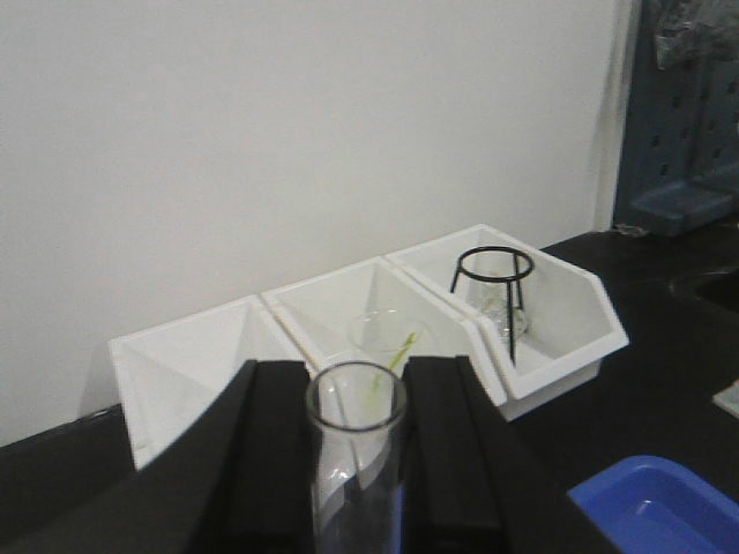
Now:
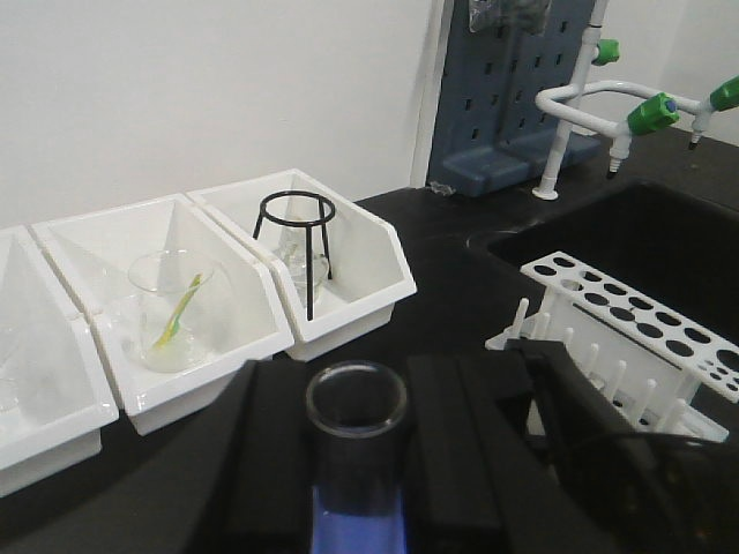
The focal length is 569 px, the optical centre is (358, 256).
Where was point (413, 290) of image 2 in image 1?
[625, 342]
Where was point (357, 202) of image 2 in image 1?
[545, 251]
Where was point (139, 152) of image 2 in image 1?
[341, 221]
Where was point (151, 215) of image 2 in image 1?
[356, 277]
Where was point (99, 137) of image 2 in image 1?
[310, 211]
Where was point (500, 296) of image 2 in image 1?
[724, 344]
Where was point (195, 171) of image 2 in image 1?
[388, 233]
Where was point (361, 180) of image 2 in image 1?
[543, 228]
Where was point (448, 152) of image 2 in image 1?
[635, 192]
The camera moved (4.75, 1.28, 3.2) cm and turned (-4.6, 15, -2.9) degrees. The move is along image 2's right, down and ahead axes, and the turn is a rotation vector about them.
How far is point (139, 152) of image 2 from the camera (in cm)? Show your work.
Match in image 1: (341, 221)
Lens distortion: small
With the camera's turn undone = (341, 221) rotated by (4.6, -15, 2.9) degrees = (189, 167)
Parallax in x = 189 - 139 = 50 px
Pixels from centre = 189 - 358 = -169 px
Depth = (focal length · move right - pixels from centre · move ahead) / parallax = (569 · 4.75 - (-169) · 3.2) / 50 = (2702.75 - (-540.8)) / 50 = 3243.55 / 50 = 64.9 cm
